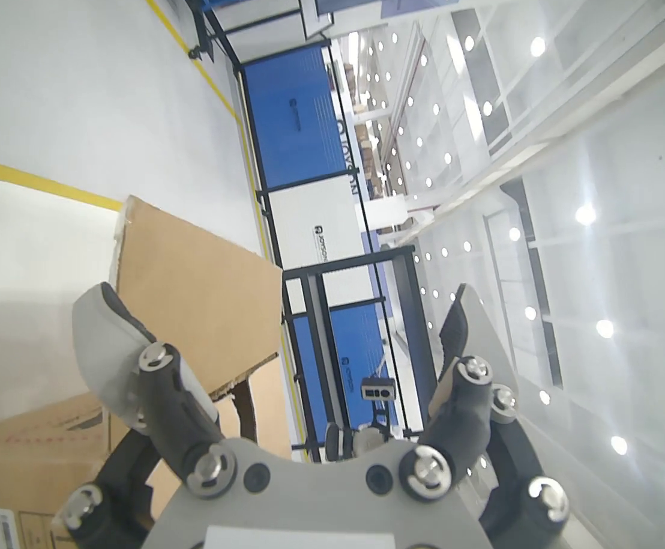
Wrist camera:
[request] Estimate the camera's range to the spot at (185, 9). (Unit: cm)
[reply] 214.1cm
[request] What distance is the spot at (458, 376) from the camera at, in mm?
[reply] 78mm
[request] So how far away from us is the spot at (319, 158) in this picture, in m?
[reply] 3.166m
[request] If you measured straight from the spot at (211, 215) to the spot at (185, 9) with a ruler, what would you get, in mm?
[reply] 1759mm
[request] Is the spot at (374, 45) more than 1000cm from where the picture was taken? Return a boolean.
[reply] False
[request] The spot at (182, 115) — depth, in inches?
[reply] 72.3in
